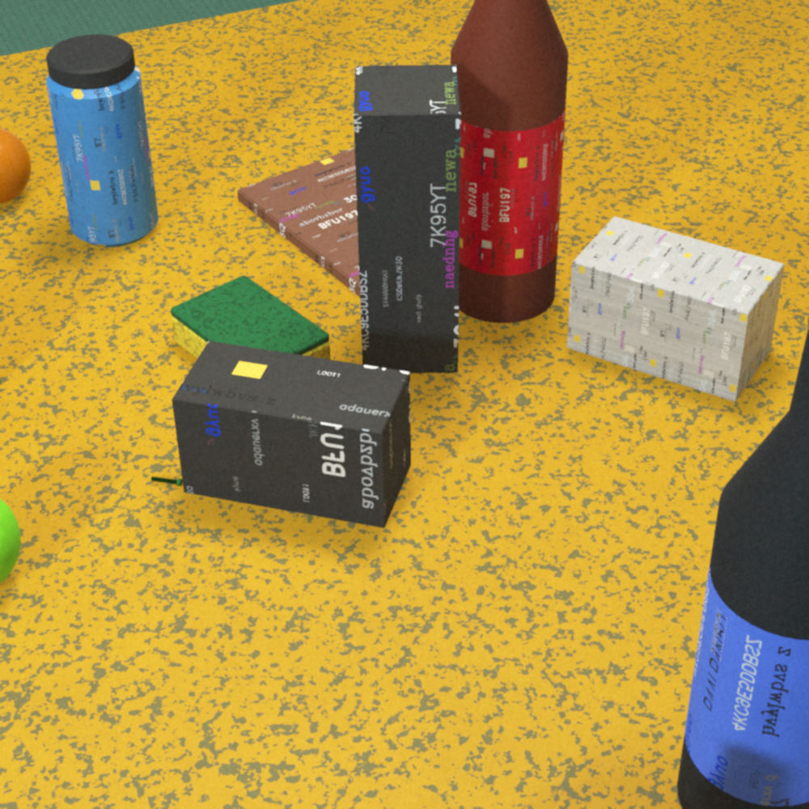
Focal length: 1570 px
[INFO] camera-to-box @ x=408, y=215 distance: 98 centimetres.
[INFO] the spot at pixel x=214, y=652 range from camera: 86 centimetres.
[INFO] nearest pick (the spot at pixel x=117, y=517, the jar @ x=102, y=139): The spot at pixel x=117, y=517.
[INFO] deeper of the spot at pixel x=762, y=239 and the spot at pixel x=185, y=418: The spot at pixel x=762, y=239.
